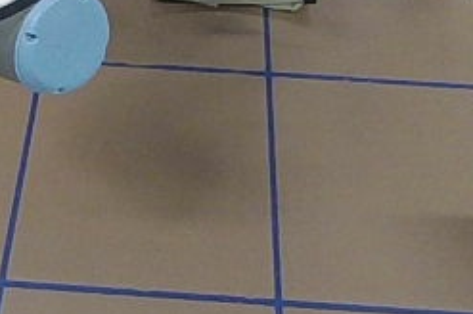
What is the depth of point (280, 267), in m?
1.04
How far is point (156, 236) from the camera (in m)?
1.06
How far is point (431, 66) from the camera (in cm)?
124.6
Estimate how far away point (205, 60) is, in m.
1.25
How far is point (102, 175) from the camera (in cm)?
111.9
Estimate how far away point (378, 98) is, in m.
1.21
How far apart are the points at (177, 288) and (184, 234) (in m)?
0.08
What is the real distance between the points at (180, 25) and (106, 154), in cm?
30.1
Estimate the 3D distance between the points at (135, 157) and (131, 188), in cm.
5.4
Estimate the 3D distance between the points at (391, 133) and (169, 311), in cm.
47.9
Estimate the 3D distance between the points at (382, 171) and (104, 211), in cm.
44.6
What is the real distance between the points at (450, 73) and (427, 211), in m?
0.28
